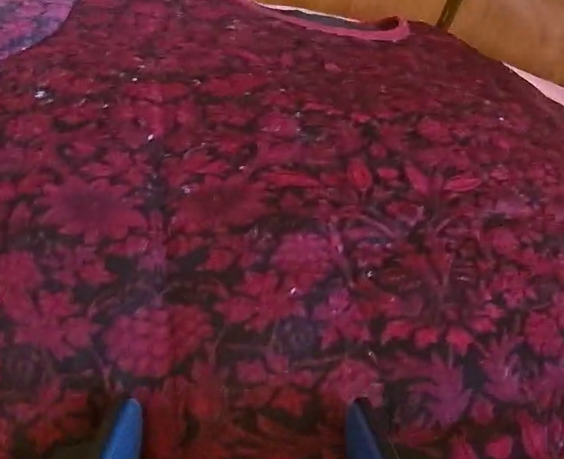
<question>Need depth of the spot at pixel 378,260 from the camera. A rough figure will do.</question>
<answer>15 cm</answer>
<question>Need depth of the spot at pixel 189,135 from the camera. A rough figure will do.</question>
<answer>18 cm</answer>
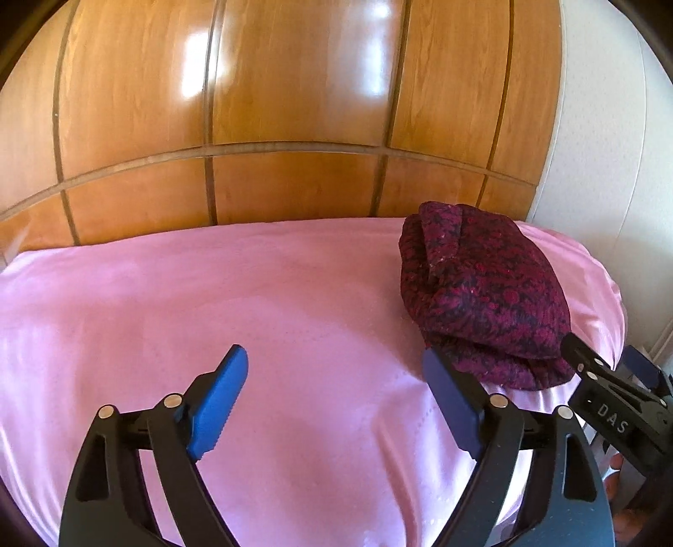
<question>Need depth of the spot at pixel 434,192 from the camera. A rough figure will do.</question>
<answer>62 cm</answer>
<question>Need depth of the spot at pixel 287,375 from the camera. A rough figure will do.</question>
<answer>21 cm</answer>
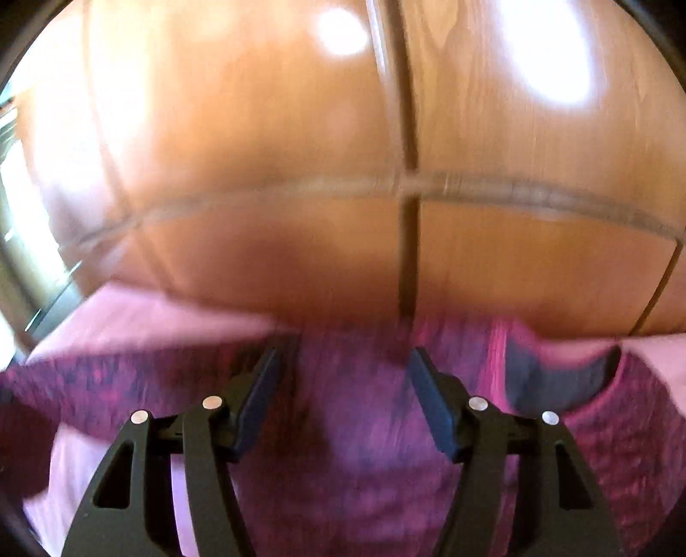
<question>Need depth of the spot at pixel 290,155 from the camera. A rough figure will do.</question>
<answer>22 cm</answer>
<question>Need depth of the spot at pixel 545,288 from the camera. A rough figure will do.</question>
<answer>24 cm</answer>
